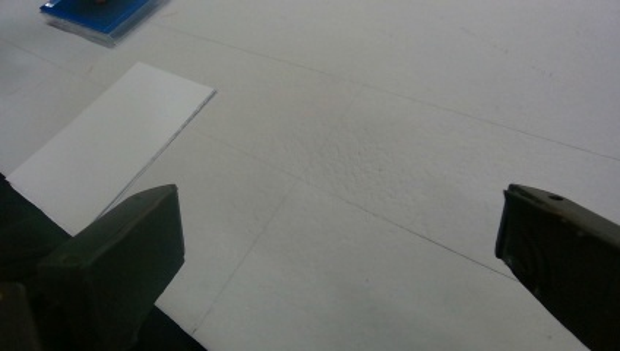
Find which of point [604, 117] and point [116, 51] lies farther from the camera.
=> Point [116, 51]
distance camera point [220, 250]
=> ~19.3 cm
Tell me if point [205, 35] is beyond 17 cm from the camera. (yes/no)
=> Yes
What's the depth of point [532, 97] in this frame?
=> ~21.6 cm
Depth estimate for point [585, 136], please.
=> ~19.5 cm
